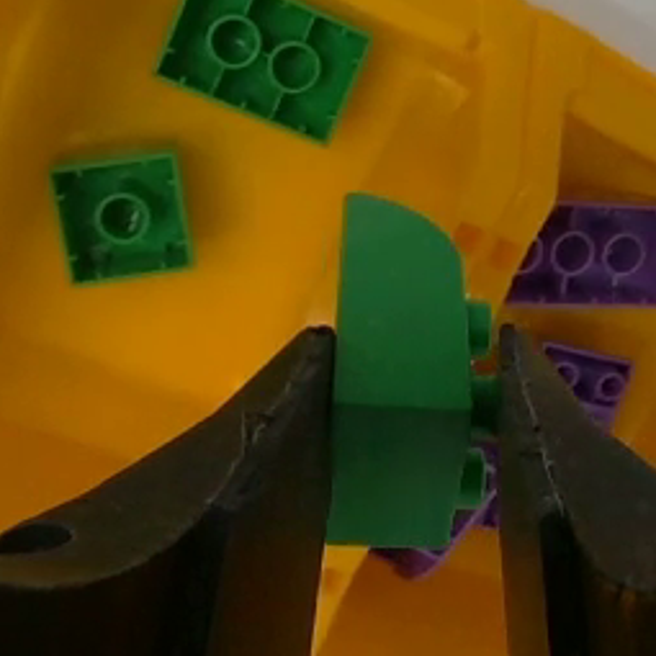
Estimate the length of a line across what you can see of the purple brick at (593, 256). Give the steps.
Actual size ≈ 2.9 cm
Edges: (592, 302), (596, 204)
Size in the image = √((596 - 592)² + (302 - 204)²) = 98 px
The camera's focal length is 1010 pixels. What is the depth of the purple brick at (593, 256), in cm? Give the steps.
Distance from the camera = focal length · actual size / size in the image = 1010 · 2.9 / 98 = 29.9 cm
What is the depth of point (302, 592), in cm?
11.1
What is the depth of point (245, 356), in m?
0.295
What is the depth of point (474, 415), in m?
0.146
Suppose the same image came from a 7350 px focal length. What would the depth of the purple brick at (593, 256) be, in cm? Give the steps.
Distance from the camera = focal length · actual size / size in the image = 7350 · 2.9 / 98 = 217.5 cm
